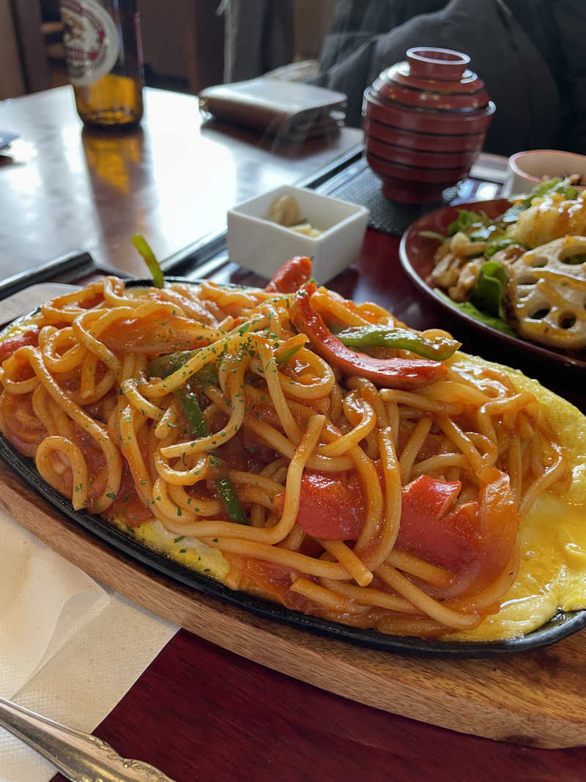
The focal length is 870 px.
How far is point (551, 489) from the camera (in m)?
0.420
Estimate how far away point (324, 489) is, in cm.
38.8
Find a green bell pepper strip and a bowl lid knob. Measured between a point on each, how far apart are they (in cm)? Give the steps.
Green bell pepper strip: at (200, 429), depth: about 40.8 cm
Bowl lid knob: at (436, 62), depth: about 66.2 cm
Gap across the image: about 30.9 cm
Depth gap = 66.2 - 40.8 = 25.4 cm
Total distance = sqrt(gap across the image^2 + depth gap^2) = sqrt(30.9^2 + 25.4^2) = 40.0 cm
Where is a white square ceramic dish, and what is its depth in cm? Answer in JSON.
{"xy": [288, 243], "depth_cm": 59.6}
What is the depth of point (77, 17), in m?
0.729
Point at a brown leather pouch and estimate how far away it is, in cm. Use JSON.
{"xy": [276, 106], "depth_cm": 82.5}
